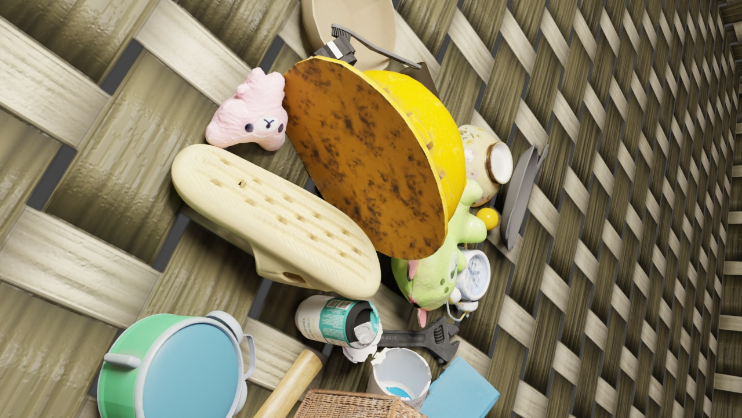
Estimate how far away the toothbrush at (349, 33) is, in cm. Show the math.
Opposite edges: (331, 27), (422, 66)
Real size across the line of sight: about 12.8 cm
Size in the image = sqrt((422 - 331)^2 + (66 - 27)^2) = 99 px
Focal length: about 530 px
Distance = focal length * real size / size in the image = 530 * 12.8 / 99 = 68.5 cm
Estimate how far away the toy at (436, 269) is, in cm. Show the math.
Opposite edges: (482, 190), (395, 280)
Real size across the line of sight: about 18.3 cm
Size in the image = sqrt((482 - 395)^2 + (280 - 190)^2) = 125 px
Distance = focal length * real size / size in the image = 530 * 18.3 / 125 = 77.6 cm
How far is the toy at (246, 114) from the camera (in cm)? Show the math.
Opposite edges: (260, 67), (260, 146)
Real size across the line of sight: about 8.5 cm
Size in the image = 146 - 67 = 79 px
Distance = focal length * real size / size in the image = 530 * 8.5 / 79 = 57.0 cm
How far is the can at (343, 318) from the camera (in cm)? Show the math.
Opposite edges: (294, 316), (381, 329)
Real size across the line of sight: about 10.3 cm
Size in the image = sqrt((381 - 294)^2 + (329 - 316)^2) = 88 px
Distance = focal length * real size / size in the image = 530 * 10.3 / 88 = 62.0 cm
